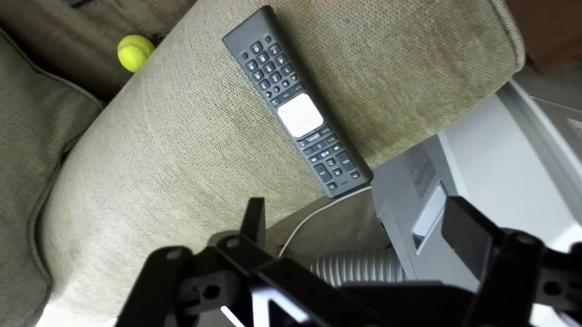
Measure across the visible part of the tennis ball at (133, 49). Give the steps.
Actual span: about 6.0 cm
Opposite edges: (122, 65), (144, 36)
Apparent span = sqrt((144 - 122)^2 + (65 - 36)^2) = 36 px
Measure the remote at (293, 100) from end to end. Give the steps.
Actual span: about 18.1 cm
Opposite edges: (244, 20), (349, 191)
Apparent span = sqrt((349 - 244)^2 + (191 - 20)^2) = 201 px
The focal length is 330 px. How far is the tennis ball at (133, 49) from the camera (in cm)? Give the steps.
Distance from the camera = focal length * actual span / apparent span = 330 * 6.0 / 36 = 55.0 cm
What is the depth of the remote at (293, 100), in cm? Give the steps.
Distance from the camera = focal length * actual span / apparent span = 330 * 18.1 / 201 = 29.7 cm
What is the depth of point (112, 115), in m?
0.438
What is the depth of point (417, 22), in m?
0.277
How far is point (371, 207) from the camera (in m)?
1.325
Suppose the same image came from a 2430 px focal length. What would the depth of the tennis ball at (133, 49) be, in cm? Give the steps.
Distance from the camera = focal length * actual span / apparent span = 2430 * 6.0 / 36 = 405.0 cm
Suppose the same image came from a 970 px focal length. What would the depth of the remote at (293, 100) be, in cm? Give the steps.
Distance from the camera = focal length * actual span / apparent span = 970 * 18.1 / 201 = 87.3 cm
